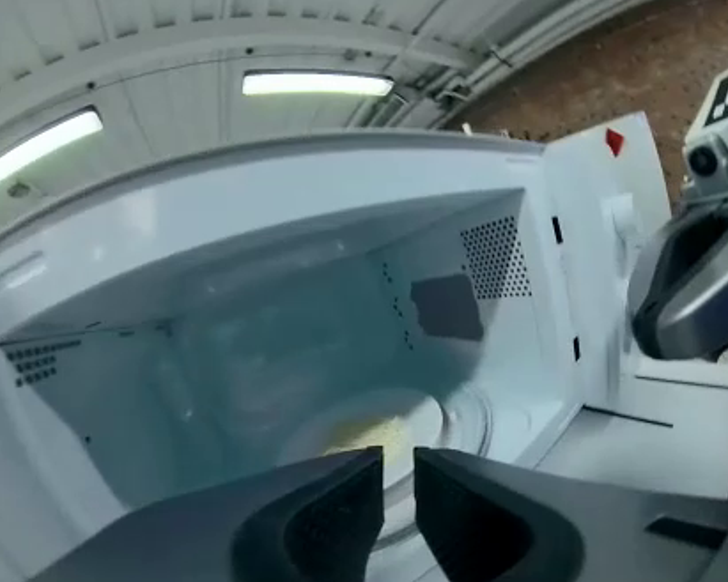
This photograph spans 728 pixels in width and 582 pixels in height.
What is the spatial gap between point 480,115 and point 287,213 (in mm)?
3184

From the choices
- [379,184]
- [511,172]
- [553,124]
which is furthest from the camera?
[553,124]

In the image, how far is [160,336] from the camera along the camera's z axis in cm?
24.6

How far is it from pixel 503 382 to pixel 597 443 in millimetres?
101

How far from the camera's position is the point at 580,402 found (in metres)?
0.180

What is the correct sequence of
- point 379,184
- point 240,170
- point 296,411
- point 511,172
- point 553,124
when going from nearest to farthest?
point 240,170
point 379,184
point 511,172
point 296,411
point 553,124

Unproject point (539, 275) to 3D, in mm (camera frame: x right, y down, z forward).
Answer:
(125, -14, 168)

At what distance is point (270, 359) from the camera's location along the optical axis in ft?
1.064

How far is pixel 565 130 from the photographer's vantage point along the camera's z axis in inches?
68.74

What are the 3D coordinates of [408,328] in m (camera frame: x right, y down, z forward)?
(0.060, 0.051, 0.358)

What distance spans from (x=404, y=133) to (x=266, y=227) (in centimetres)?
7.8

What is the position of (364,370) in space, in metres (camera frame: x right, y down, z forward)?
(-0.001, 0.113, 0.369)

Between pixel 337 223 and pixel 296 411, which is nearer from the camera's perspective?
pixel 337 223

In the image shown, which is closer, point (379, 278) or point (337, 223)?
point (337, 223)

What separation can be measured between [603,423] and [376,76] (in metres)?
2.540

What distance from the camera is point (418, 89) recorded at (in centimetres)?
251.0

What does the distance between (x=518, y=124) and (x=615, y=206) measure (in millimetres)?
2766

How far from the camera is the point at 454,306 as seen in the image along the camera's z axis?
0.261m

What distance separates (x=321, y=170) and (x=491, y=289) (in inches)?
6.79

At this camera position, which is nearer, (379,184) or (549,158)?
(379,184)

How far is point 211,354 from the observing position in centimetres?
29.5

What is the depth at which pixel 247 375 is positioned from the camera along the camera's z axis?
1.017 ft

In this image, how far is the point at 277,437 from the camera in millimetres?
297
